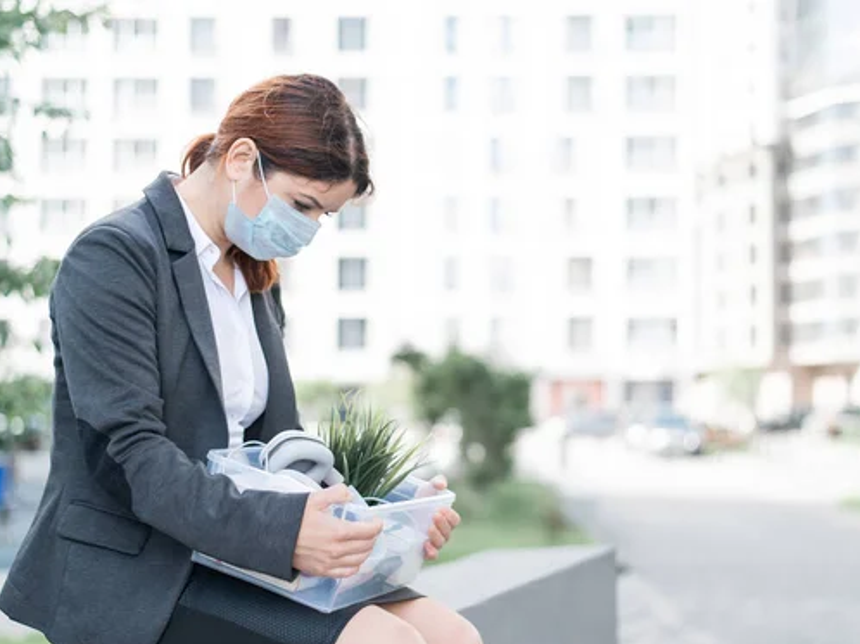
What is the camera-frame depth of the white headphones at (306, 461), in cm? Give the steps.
Edge pixels: (259, 456), (343, 478)
Real size across the line of sight ≈ 14.3 cm
Size in the image = √((343 - 259)² + (478 - 456)²) = 87 px
Focal length ≈ 1520 px
Distance = focal length · real size / size in the image = 1520 · 14.3 / 87 = 249.8 cm
